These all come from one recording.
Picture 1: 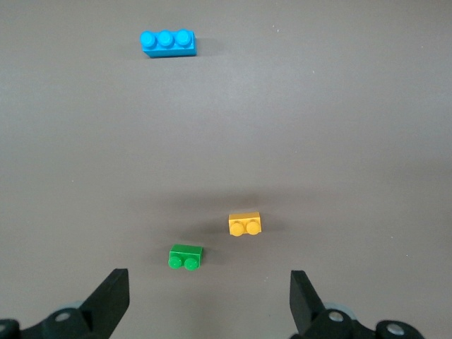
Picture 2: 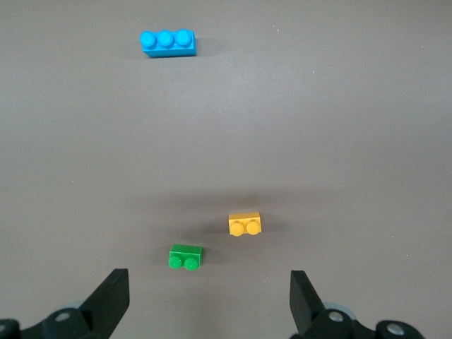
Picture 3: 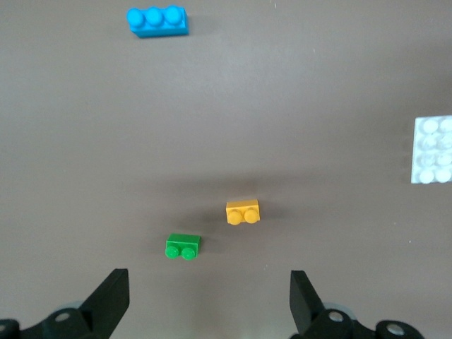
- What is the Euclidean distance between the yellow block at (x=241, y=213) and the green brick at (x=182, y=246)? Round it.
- Straight line: 13 centimeters.
